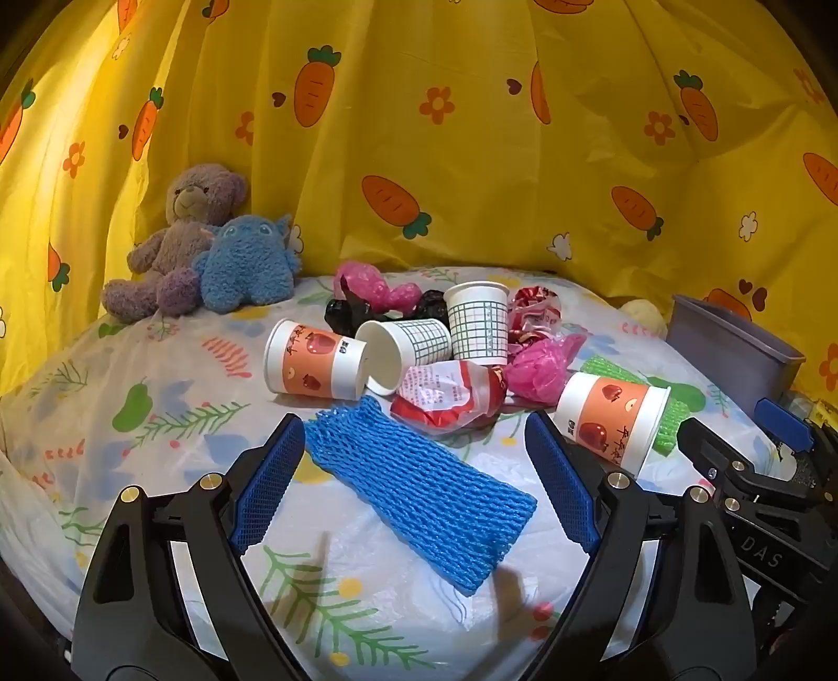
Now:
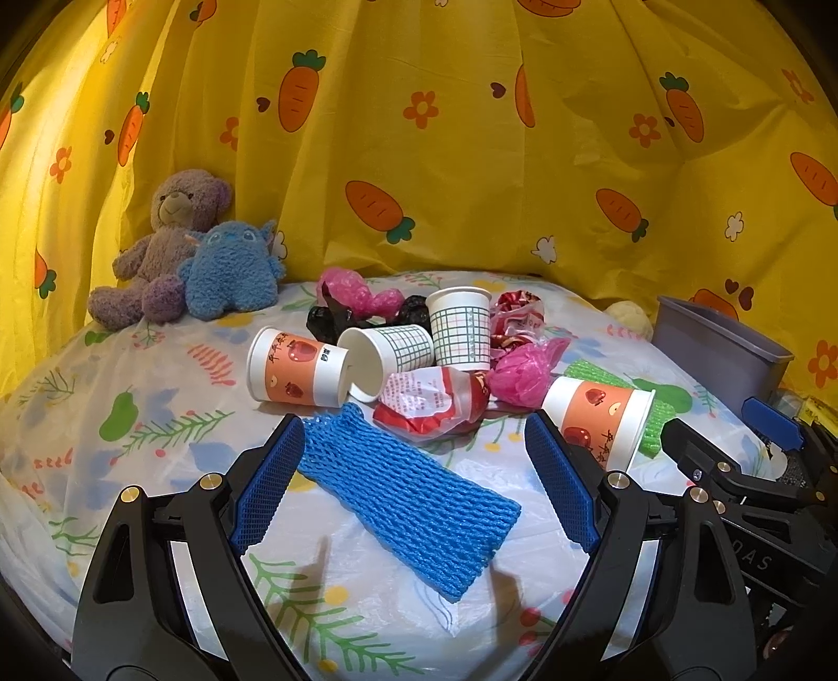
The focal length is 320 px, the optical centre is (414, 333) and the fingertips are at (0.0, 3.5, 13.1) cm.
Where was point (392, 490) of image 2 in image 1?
[409, 482]
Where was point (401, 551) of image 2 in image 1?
[418, 544]
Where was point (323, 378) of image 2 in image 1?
[341, 370]
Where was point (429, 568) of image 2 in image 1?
[445, 561]
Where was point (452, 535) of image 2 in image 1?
[468, 528]
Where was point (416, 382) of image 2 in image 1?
[434, 375]
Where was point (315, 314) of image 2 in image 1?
[333, 307]
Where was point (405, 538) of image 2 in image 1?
[422, 530]
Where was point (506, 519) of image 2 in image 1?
[522, 513]
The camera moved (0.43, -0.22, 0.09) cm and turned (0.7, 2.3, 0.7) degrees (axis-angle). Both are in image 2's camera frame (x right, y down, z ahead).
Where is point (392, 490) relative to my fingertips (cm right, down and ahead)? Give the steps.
Same point in image 1: (409, 482)
Lens distortion: small
Corrected for the turn = (409, 482) rotated by (-0.7, -2.3, -0.7) degrees = (398, 487)
Disparity in x = 398 - 392 = 6 px, too small to triangulate
Depth by eye ≈ 18.1 cm
Right of the camera ≈ -1.4 cm
Down from the camera ≈ 9.7 cm
Offset = (right, down, depth) - fingertips = (-1.4, 9.7, 18.1) - (0.0, 3.5, 13.1) = (-1.4, 6.2, 5.0) cm
Between the fingers? no
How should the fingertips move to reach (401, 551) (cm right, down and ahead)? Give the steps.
Same point in image 1: (418, 544)
Lens distortion: too large to triangulate
Depth by eye ≈ 14.3 cm
Right of the camera ≈ -0.7 cm
Down from the camera ≈ 11.8 cm
Offset = (right, down, depth) - fingertips = (-0.7, 11.8, 14.3) - (0.0, 3.5, 13.1) = (-0.7, 8.3, 1.2) cm
Between the fingers? no
